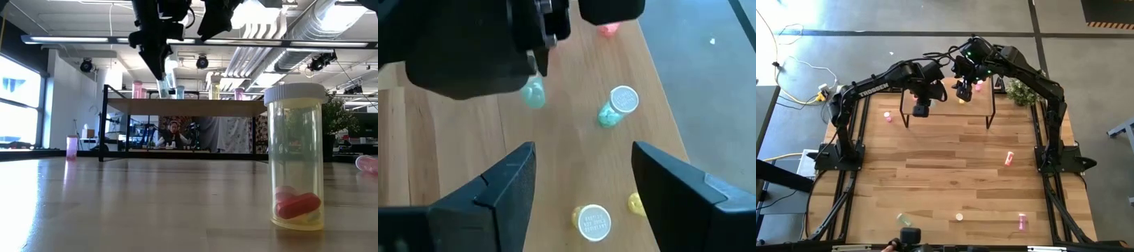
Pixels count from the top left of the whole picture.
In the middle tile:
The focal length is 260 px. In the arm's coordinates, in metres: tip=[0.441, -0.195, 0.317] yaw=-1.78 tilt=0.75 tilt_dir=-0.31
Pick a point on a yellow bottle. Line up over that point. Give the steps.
Yellow bottle: at (592, 220)
Where the gripper would land: (557, 188)
Gap right in the picture ≈ 0.023 m
Gap up in the picture ≈ -0.029 m
Picture right, in the arm's axes = (cos(yaw), sin(yaw)) = (cos(-1.78), sin(-1.78)) = (-0.208, -0.978)
Picture up, in the arm's axes = (-sin(yaw), cos(yaw)) = (0.978, -0.208)
Move = gap right · picture right + gap up · picture up = 0.023 · (-0.208, -0.978) + (-0.029) · (0.978, -0.208) = (-0.033, -0.016) m
New position = tip + move = (0.441, -0.195) + (-0.033, -0.016) = (0.408, -0.211) m
Distance to move = √((-0.033)² + (-0.016)²) = 0.037 m
Lined up before the move (within 0.02 m)? 0.037 ≥ 0.02, so no
